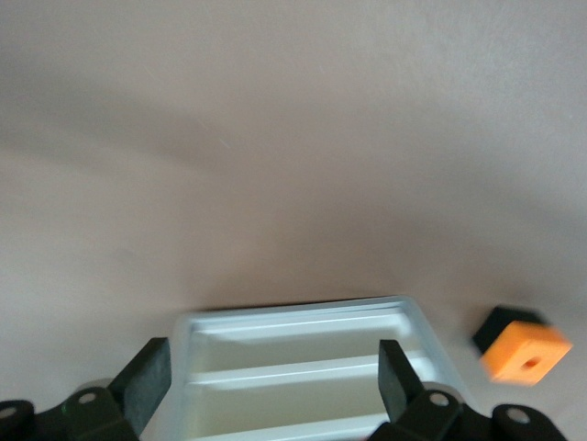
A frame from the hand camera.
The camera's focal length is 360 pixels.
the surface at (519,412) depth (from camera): 0.10 metres
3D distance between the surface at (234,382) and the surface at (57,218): 0.25 metres
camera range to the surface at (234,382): 0.37 metres
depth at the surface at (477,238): 0.42 metres
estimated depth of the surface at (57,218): 0.36 metres
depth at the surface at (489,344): 0.48 metres
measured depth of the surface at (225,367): 0.41 metres
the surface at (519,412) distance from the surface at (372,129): 0.28 metres
